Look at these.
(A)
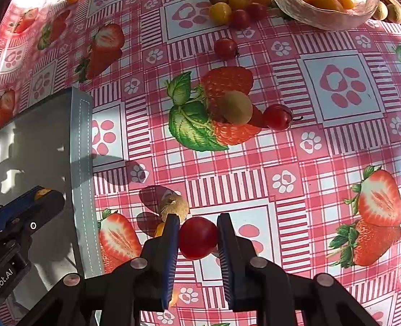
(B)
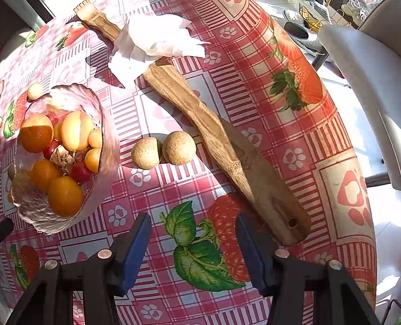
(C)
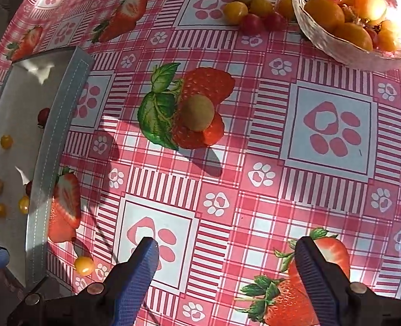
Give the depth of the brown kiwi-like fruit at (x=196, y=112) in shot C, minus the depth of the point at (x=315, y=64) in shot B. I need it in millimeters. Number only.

-315

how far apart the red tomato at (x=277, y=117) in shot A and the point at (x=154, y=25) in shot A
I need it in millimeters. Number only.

185

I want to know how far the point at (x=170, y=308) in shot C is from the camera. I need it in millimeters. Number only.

179

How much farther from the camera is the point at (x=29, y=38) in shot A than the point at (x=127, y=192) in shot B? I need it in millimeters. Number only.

160

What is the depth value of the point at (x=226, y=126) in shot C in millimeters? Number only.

190

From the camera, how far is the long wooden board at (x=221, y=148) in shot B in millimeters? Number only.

150

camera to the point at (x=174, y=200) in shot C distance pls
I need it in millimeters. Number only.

193

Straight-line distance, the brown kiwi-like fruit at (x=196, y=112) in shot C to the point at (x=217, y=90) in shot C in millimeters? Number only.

38

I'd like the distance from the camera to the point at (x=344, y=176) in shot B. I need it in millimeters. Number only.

118

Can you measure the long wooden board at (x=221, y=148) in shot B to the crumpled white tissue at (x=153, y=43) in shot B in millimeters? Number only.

116

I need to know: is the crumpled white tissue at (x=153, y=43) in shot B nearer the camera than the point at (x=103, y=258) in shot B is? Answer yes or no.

no

